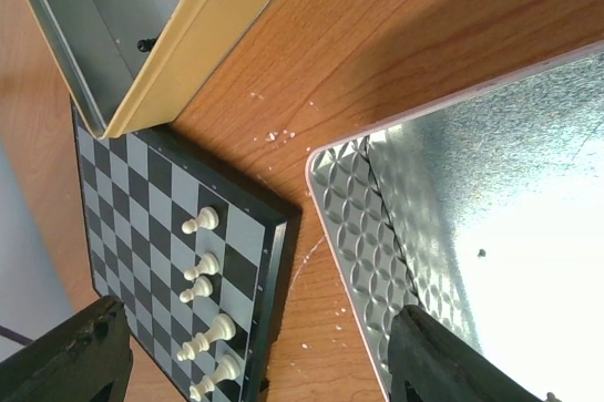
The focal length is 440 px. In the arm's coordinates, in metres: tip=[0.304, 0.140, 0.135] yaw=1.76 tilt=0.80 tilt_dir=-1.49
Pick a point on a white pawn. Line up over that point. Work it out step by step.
White pawn: at (207, 219)
Where the gripper would land: (483, 166)
Offset right in the image ≈ -0.156 m
Offset up in the image ≈ -0.076 m
Image right, in the arm's axes = (cos(yaw), sin(yaw)) = (cos(1.76), sin(1.76)) = (-0.188, 0.982)
Image up, in the arm's axes = (-sin(yaw), cos(yaw)) = (-0.982, -0.188)
Move = offset right × image right + offset up × image up = -0.156 × (-0.188, 0.982) + (-0.076) × (-0.982, -0.188) = (0.104, -0.139) m
Goal = tip + move = (0.304, 0.140) + (0.104, -0.139) = (0.408, 0.001) m
Length of the move = √(0.104² + (-0.139)²) = 0.174 m
Lined up already (within 0.02 m)? 0.174 ≥ 0.02, so no
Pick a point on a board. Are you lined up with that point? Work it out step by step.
Board: at (149, 181)
Where the gripper would land: (483, 166)
Offset right in the image ≈ -0.240 m
Offset up in the image ≈ -0.076 m
Image right, in the arm's axes = (cos(yaw), sin(yaw)) = (cos(1.76), sin(1.76)) = (-0.188, 0.982)
Image up, in the arm's axes = (-sin(yaw), cos(yaw)) = (-0.982, -0.188)
Move = offset right × image right + offset up × image up = -0.240 × (-0.188, 0.982) + (-0.076) × (-0.982, -0.188) = (0.120, -0.221) m
Goal = tip + move = (0.304, 0.140) + (0.120, -0.221) = (0.424, -0.081) m
Length of the move = √(0.120² + (-0.221)²) = 0.251 m
Lined up (within 0.02 m)? 0.251 ≥ 0.02, so no
